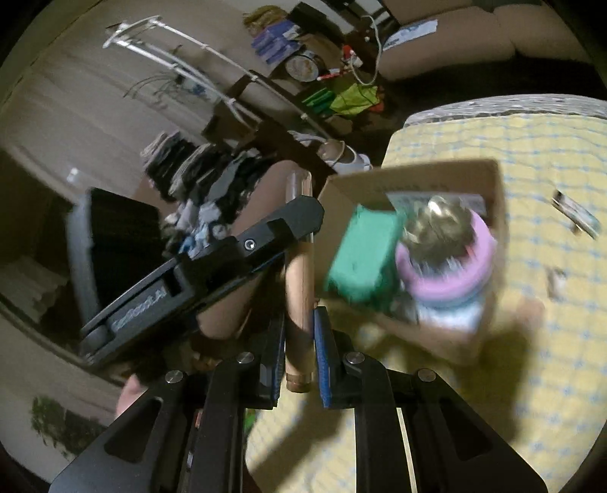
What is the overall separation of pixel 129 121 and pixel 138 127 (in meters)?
0.088

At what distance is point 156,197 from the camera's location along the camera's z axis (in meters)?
1.080

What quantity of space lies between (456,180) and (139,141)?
4.953 ft

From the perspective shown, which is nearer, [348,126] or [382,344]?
[382,344]

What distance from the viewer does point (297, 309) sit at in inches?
4.46

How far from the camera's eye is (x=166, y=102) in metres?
1.051

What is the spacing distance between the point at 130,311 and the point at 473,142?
43.7 centimetres

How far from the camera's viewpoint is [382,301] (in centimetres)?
24.6

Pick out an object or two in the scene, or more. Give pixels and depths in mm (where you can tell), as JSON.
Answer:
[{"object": "pink round tin", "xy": [448, 277], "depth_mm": 179}, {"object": "small tube", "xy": [577, 214]}, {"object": "green block", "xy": [360, 258], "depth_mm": 268}]

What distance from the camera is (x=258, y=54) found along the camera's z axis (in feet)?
4.160

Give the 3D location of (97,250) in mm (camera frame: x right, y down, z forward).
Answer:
(-106, -1, 90)

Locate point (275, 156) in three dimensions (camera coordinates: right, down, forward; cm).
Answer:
(-8.8, -37.4, 85.7)

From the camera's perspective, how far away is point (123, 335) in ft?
0.253

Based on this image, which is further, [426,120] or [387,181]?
[426,120]

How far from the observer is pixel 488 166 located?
13.9 cm

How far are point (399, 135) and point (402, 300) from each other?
1.160 feet

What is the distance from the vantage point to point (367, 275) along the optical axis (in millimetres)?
251

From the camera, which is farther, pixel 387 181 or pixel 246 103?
pixel 246 103
